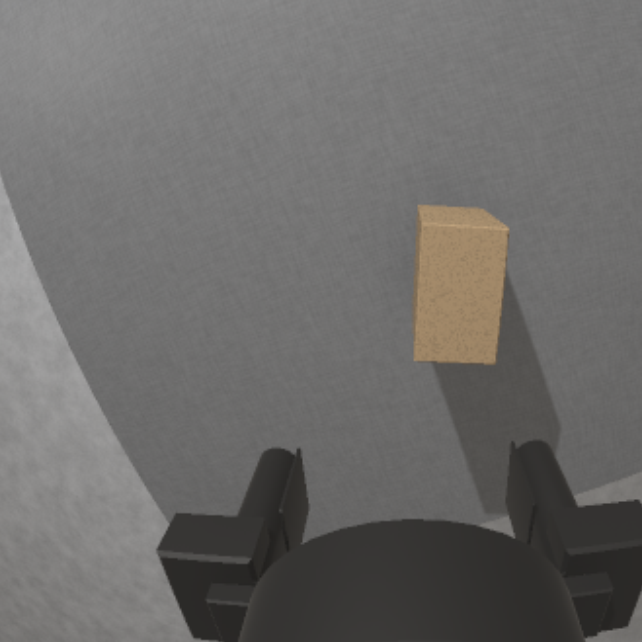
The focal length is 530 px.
the box near (457, 285) depth value	0.244 metres.
sensor-to-spot at (369, 4) distance	0.290 metres.
the spot at (406, 463) depth	0.385 metres.
the spot at (10, 395)/the spot at (541, 16) closer to camera	The spot at (541, 16).
depth of the spot at (350, 453)	0.389 metres.
the spot at (278, 408) depth from viewpoint	0.386 metres.
